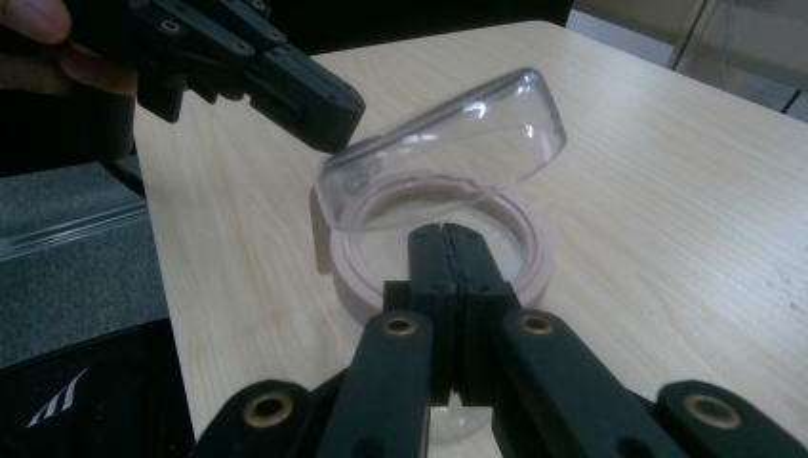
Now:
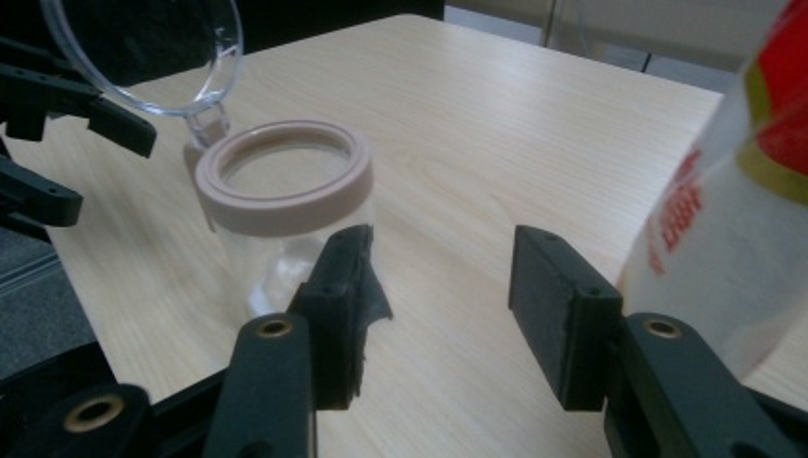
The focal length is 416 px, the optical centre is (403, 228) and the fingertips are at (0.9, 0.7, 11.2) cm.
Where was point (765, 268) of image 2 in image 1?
out of view
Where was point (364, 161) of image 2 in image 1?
[547, 265]
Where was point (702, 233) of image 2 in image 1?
out of view
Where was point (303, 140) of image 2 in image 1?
[458, 201]
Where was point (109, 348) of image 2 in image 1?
[191, 390]
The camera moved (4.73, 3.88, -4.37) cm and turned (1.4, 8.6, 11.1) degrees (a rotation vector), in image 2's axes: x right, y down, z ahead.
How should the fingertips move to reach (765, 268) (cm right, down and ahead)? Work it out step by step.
Match in image 1: out of view, so can't triangulate
Estimated depth ≈ 10.7 cm
Right of the camera = (x - centre x) × depth / focal length = (765 - 403) × 10.7 / 416 = 9.3 cm
Down from the camera = (y - centre y) × depth / focal length = (268 - 228) × 10.7 / 416 = 1.0 cm
From the fingertips = (right, down, depth) - fingertips = (9.3, 1.0, 10.7) - (0.9, 0.7, 11.2) = (8.4, 0.3, -0.5) cm
Between the fingers? no
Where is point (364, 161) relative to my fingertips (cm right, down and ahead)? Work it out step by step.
Match in image 1: (547, 265)
Lens distortion: small
With the camera's turn undone = (547, 265) rotated by (-1.4, -8.6, -11.1) degrees = (486, 252)
Disparity in x = 486 - 364 = 122 px
Pixels from centre = 486 - 403 = 83 px
Depth = (focal length × move right - pixels from centre × move ahead) / disparity = (416 × 4.73 - 83 × (-4.37)) / 122 = (1967.68 - (-362.71)) / 122 = 2330.39 / 122 = 19.1 cm
Right of the camera = (x - centre x) × depth / focal length = (364 - 403) × 19.1 / 416 = -1.8 cm
Down from the camera = (y - centre y) × depth / focal length = (161 - 228) × 19.1 / 416 = -3.1 cm
From the fingertips = (right, down, depth) - fingertips = (-1.8, -3.1, 19.1) - (0.9, 0.7, 11.2) = (-2.7, -3.8, 7.9) cm
Between the fingers? no
